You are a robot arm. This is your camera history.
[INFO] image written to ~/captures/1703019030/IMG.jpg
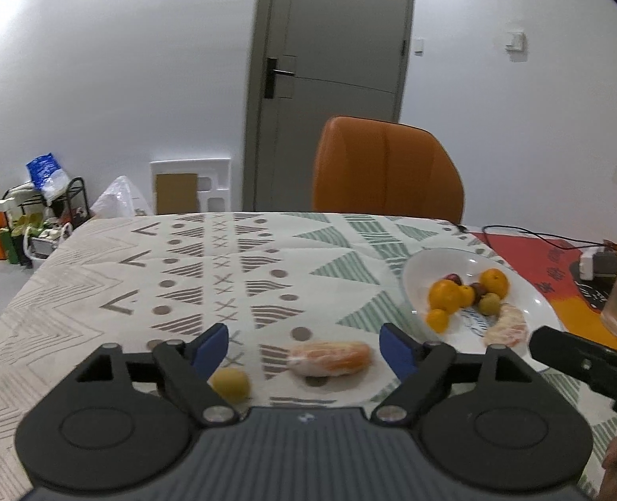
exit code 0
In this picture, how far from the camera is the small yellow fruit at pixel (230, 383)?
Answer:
~18.5 cm
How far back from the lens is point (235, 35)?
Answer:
~120.1 cm
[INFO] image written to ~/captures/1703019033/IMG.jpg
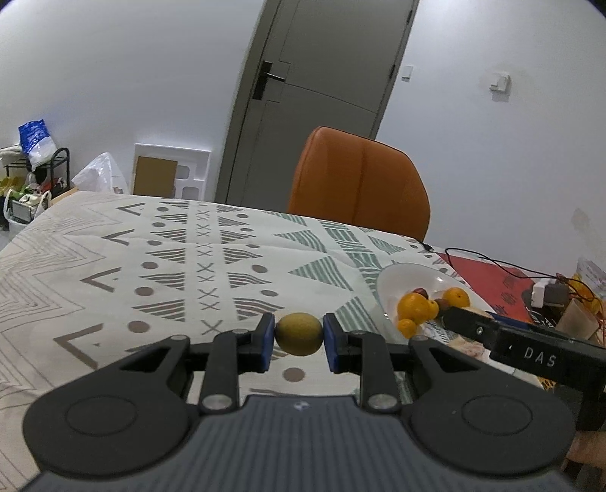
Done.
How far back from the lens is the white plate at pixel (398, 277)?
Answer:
~34.2 cm
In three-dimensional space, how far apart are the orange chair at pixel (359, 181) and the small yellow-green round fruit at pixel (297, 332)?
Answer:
~72.3 cm
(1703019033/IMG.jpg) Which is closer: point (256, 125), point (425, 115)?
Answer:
point (425, 115)
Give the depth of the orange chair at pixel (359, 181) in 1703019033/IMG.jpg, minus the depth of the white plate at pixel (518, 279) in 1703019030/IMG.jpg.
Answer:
47.0 cm
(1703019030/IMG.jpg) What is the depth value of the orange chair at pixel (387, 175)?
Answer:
~77.8 cm
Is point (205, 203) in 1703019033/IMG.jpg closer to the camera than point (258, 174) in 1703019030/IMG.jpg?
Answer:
yes
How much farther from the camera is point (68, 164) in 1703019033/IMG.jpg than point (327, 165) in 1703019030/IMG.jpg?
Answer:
55.7 cm
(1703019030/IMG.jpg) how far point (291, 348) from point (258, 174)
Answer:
~149.1 cm
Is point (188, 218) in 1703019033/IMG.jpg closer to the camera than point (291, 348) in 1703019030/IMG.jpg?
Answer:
no
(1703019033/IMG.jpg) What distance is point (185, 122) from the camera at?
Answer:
~135.2 cm
